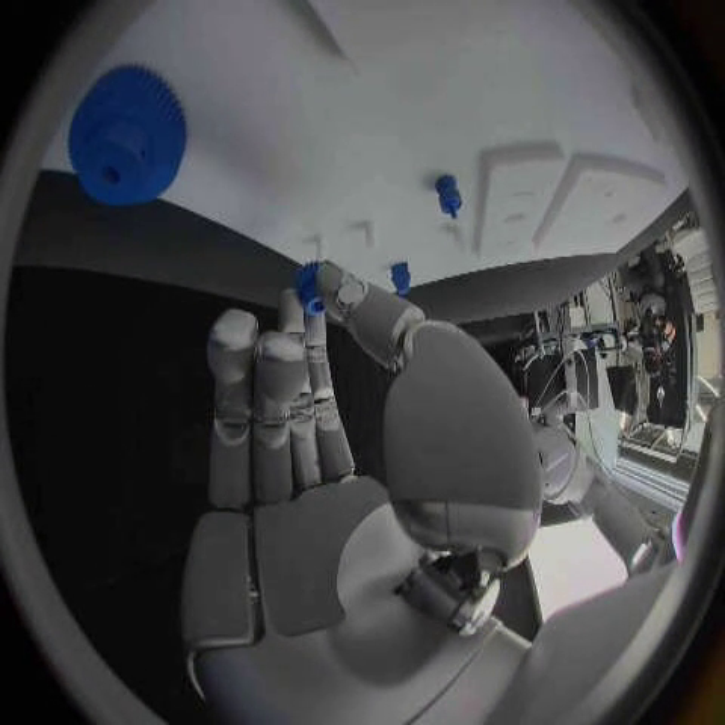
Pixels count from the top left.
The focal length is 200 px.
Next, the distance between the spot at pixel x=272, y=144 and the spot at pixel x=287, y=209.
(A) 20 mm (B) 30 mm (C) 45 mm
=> C
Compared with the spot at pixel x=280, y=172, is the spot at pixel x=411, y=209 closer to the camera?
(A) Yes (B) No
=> B
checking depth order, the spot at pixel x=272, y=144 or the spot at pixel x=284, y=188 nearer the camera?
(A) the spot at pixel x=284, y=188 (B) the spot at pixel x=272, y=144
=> B
